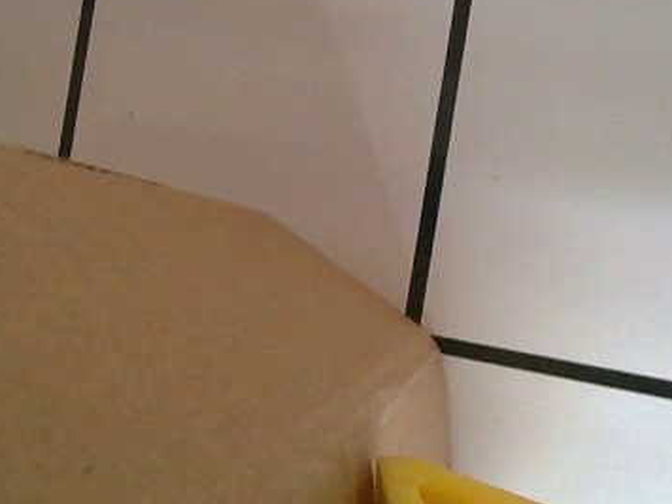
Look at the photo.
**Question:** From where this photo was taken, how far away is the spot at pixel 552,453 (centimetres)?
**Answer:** Approximately 16.7 cm.

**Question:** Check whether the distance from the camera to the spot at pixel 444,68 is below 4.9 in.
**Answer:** No.

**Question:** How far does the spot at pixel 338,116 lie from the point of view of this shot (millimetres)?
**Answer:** Approximately 179 mm.

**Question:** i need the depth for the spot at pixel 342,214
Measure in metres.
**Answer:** Approximately 0.179 m.

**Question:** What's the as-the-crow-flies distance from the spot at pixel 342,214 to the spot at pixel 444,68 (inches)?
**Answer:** Approximately 1.6 in.

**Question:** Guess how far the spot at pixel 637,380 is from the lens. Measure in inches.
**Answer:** Approximately 6.4 in.

